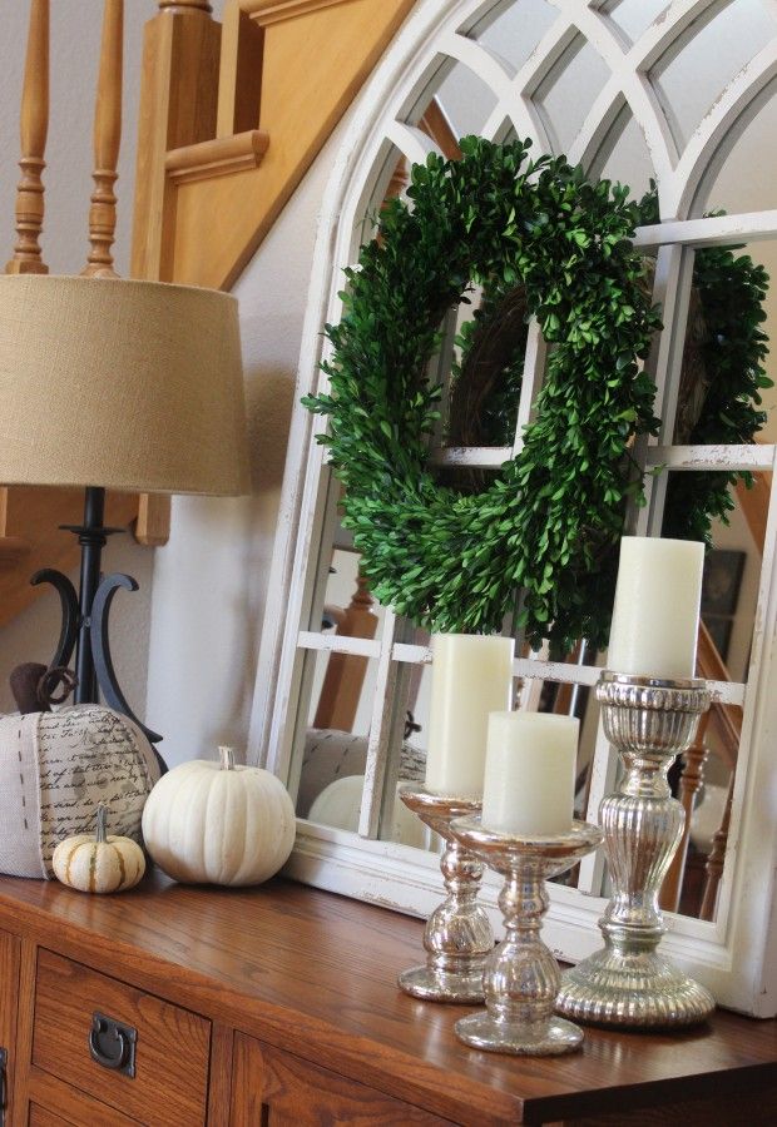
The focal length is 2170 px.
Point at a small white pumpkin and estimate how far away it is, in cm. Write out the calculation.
Position in the image: (219, 823)
Edges: (143, 818), (295, 827)
Apparent size = sqrt((295 - 143)^2 + (827 - 818)^2) = 152 px
True size: about 16.1 cm
Depth = focal length * true size / apparent size = 2170 * 16.1 / 152 = 229.8 cm
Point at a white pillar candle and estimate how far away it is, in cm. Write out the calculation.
Position in the image: (464, 708)
Edges: (449, 794), (478, 635)
Apparent size = sqrt((478 - 449)^2 + (794 - 635)^2) = 162 px
True size: about 14.7 cm
Depth = focal length * true size / apparent size = 2170 * 14.7 / 162 = 196.9 cm
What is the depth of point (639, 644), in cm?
191.3
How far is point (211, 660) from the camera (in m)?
2.737
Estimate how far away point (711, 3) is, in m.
2.149
